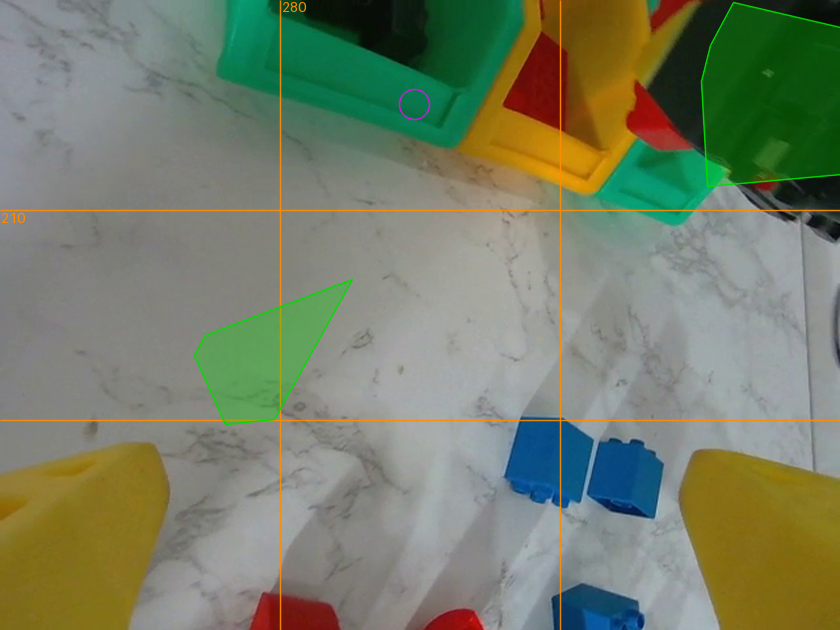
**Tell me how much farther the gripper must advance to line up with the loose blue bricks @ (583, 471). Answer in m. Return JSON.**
{"value_m": 0.141}

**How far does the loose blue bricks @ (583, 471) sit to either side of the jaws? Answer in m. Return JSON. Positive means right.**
{"right_m": 0.090}

